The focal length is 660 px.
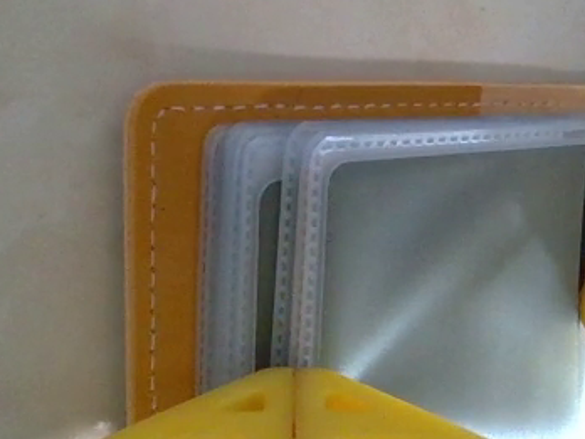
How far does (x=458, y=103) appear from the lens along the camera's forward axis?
10.8 cm

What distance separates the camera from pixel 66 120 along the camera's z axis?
8.4 cm

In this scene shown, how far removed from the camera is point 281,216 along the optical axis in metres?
0.09

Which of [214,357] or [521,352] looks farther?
[521,352]

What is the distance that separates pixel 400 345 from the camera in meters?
0.11

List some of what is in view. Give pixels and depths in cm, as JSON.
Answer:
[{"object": "stiff card", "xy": [451, 275], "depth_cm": 10.8}]

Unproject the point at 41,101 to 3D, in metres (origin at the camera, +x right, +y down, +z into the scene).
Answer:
(-0.032, -0.015, 0.082)

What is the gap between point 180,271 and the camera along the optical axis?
9.1 cm

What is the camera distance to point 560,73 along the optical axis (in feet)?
0.39

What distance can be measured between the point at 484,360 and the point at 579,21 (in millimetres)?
63

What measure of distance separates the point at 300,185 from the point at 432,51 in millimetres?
35

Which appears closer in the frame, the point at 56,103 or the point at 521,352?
the point at 56,103

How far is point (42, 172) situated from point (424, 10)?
0.06m

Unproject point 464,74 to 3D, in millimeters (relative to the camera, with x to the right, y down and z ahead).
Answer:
(29, -24, 109)

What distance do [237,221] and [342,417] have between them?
2.8 centimetres

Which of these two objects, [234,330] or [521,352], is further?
[521,352]

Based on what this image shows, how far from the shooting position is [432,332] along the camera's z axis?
109mm

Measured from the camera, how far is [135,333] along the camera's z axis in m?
0.09
